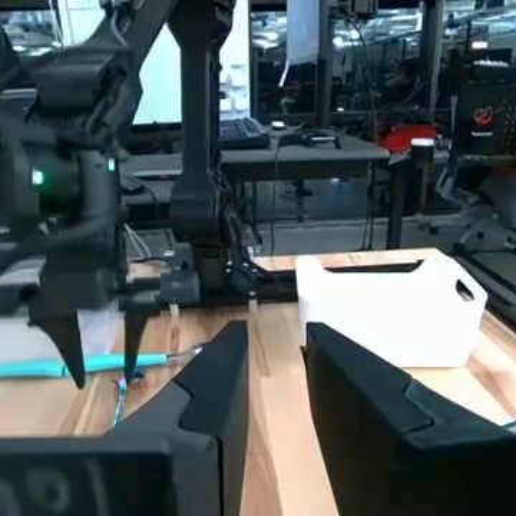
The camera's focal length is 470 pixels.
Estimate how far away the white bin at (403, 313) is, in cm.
47.3
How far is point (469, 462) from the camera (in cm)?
4.3
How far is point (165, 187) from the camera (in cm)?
104.7
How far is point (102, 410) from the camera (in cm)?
44.6
